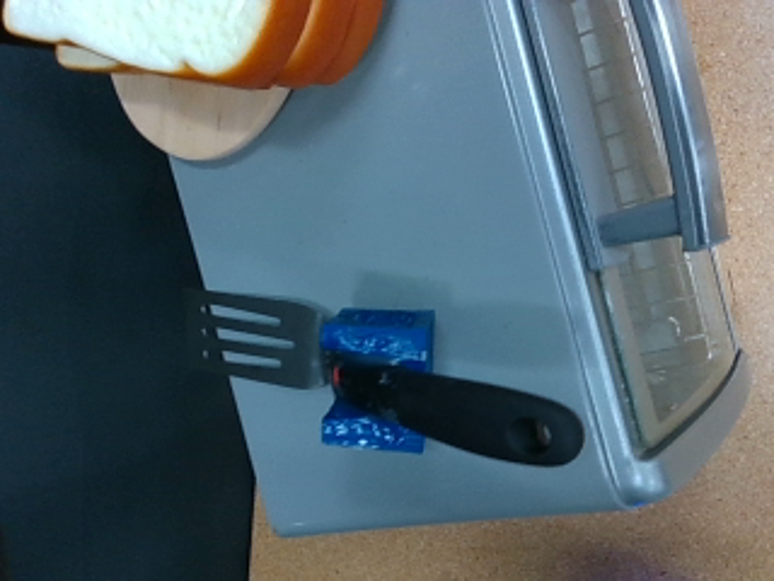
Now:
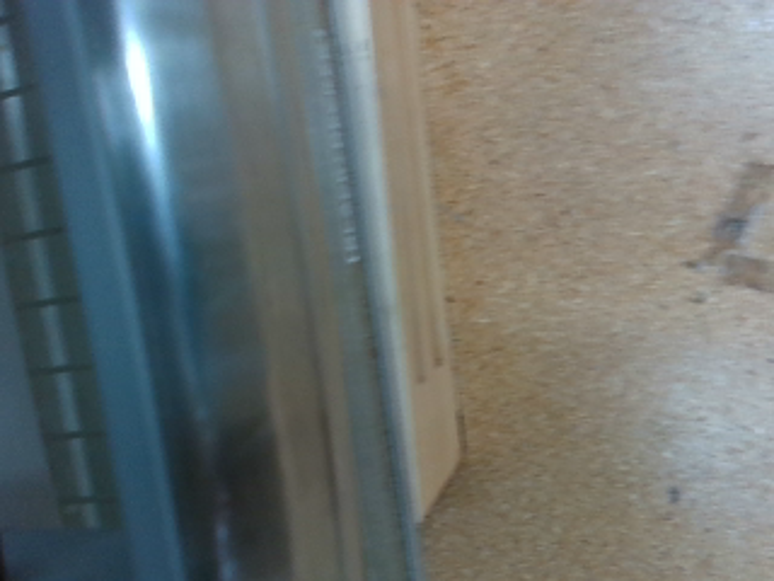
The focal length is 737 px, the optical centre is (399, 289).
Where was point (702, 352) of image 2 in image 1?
out of view
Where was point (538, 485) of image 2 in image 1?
out of view
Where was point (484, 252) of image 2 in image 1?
[737, 166]
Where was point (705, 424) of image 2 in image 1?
out of view
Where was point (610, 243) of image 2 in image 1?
out of view
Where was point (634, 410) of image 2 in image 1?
out of view
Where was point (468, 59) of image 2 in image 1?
[716, 50]
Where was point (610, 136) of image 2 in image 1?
out of view
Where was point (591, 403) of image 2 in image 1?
out of view
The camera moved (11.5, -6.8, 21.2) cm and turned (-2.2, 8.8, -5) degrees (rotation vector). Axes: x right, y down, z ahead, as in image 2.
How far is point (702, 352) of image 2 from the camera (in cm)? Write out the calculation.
Same point in image 1: out of view, so can't triangulate
Depth ≈ 27.7 cm
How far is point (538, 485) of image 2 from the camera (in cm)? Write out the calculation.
Same point in image 1: out of view, so can't triangulate
Depth ≈ 30.3 cm
